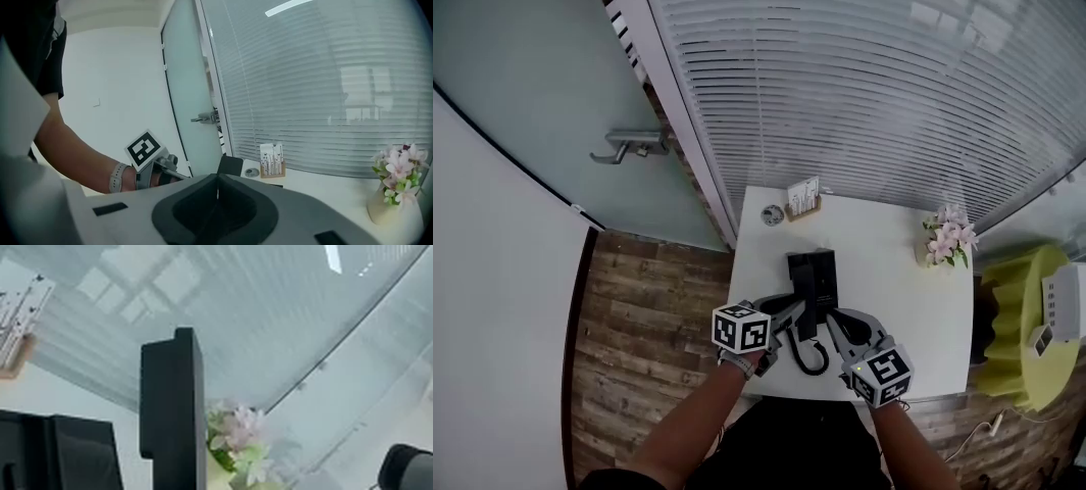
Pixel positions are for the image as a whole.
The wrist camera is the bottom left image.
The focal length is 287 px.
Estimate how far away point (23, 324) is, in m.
0.325
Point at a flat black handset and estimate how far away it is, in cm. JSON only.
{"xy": [174, 426], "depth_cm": 11.3}
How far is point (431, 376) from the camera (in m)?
2.360
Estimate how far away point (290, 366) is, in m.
0.814
